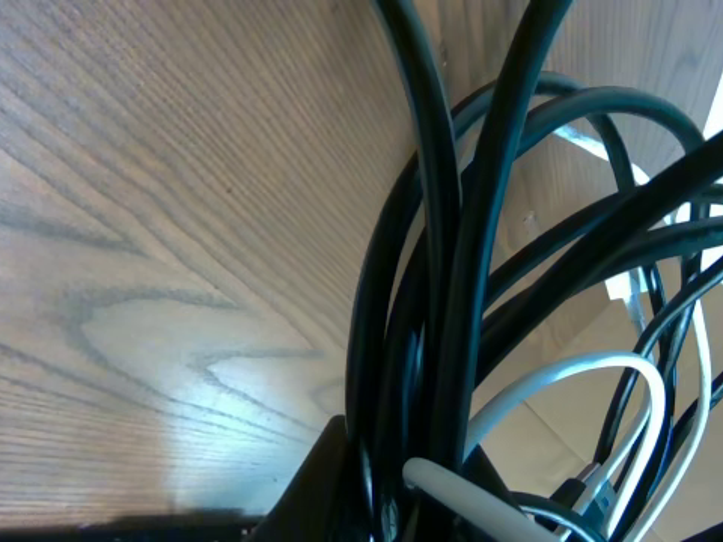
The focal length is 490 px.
| pixel [555, 476] minus pixel [225, 83] depth (cm) | 61.7 |
| depth offset pixel [588, 66] relative to pixel [38, 300] (cm) | 13.4 |
| pixel [267, 420]-pixel [234, 199] closer to camera | pixel [234, 199] |
| pixel [228, 428] distance from viewpoint (cm) | 39.4 |
